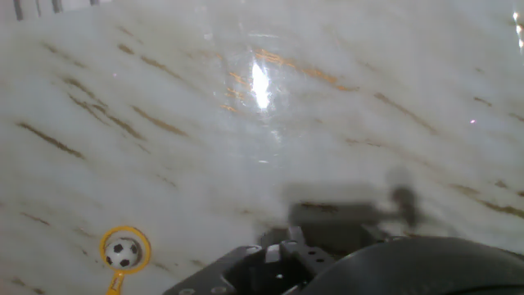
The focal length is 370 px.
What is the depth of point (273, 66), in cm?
45.3
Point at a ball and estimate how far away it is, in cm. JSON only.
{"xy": [123, 250], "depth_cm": 46.1}
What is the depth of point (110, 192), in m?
0.46
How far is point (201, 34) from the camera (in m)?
0.46
